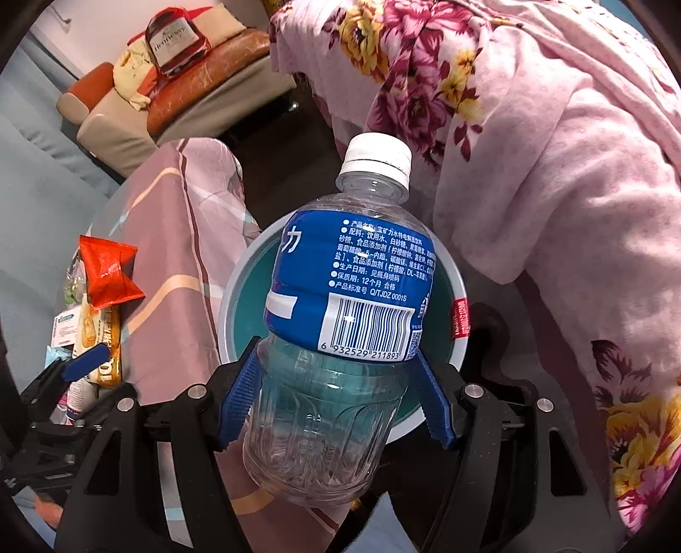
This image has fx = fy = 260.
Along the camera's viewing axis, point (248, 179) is 100.6 cm out.
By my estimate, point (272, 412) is 8.8 cm from the camera.
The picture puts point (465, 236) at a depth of 20.5 cm.
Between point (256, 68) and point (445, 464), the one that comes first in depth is point (445, 464).
